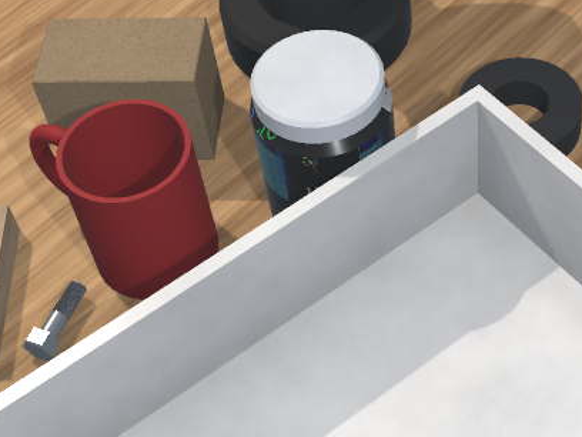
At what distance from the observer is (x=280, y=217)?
60.1 centimetres

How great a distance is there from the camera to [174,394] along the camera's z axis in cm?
63.0

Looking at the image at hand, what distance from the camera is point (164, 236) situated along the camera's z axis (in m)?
0.637

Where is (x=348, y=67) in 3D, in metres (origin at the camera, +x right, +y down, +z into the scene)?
(0.028, -0.073, 0.623)

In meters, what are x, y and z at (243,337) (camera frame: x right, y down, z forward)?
(-0.024, 0.059, 0.636)

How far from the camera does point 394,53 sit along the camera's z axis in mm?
749

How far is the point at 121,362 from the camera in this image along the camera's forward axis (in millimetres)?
587

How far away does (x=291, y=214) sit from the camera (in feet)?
1.974

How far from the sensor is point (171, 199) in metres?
0.623

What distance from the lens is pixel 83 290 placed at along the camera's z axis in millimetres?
672

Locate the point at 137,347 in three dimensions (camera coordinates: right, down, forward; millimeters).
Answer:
(-70, 59, 587)

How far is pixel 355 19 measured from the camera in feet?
2.410
